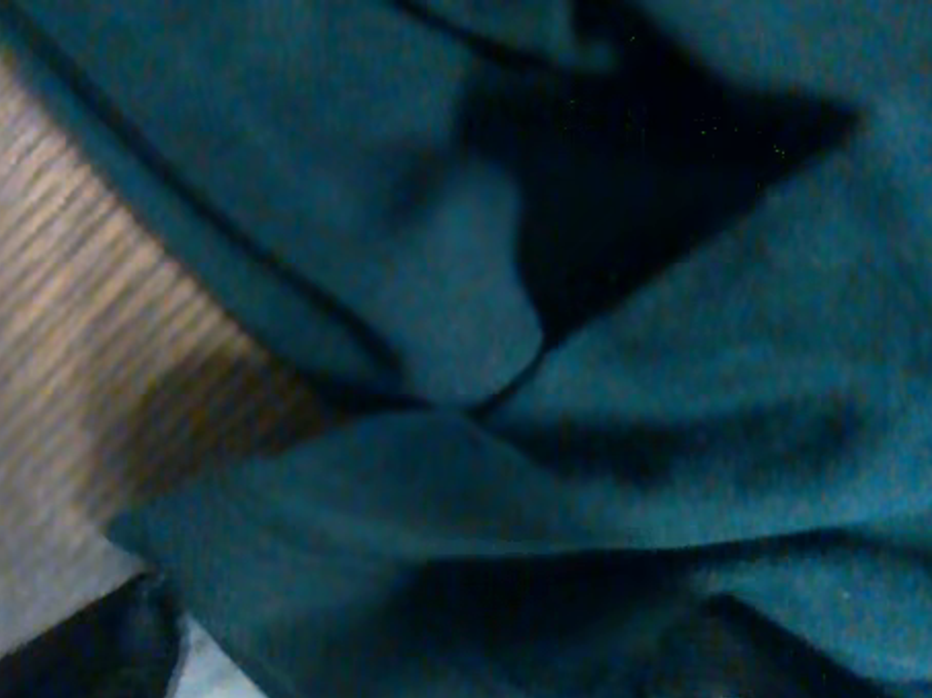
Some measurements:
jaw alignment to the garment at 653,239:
Right by 1.1in, up by 2.1in.
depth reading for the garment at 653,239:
3.1in.
